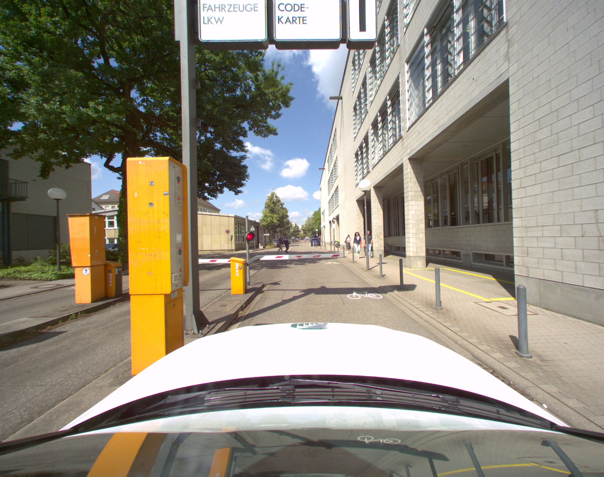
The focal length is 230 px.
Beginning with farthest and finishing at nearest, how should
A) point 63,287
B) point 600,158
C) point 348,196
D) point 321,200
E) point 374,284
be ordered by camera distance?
point 321,200 → point 348,196 → point 63,287 → point 374,284 → point 600,158

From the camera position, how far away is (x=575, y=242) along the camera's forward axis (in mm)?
3736

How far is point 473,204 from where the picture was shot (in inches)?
382

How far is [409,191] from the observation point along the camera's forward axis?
388 inches

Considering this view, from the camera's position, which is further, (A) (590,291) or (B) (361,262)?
(B) (361,262)

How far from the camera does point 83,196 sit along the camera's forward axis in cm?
1783

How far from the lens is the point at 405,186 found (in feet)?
33.4

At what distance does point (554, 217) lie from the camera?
13.2 ft

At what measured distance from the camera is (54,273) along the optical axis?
9.72 metres

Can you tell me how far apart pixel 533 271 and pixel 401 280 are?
2695mm

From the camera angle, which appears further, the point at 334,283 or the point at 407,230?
the point at 407,230

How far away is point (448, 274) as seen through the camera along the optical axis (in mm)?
8134

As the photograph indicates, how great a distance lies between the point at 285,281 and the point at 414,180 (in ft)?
22.9

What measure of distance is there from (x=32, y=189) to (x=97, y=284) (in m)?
12.0

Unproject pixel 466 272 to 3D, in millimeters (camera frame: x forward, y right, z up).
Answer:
(8276, 5865, -1272)

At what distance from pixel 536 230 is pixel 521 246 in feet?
1.41

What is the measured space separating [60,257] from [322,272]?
45.2 ft

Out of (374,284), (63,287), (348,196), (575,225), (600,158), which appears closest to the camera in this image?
(600,158)

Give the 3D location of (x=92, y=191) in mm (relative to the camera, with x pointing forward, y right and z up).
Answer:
(18611, -17612, 3741)

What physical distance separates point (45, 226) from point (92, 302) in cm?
1628

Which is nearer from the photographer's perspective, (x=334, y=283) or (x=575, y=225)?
(x=575, y=225)

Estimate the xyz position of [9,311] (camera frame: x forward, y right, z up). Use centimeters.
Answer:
(533, -699, -173)

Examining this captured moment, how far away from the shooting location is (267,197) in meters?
46.1
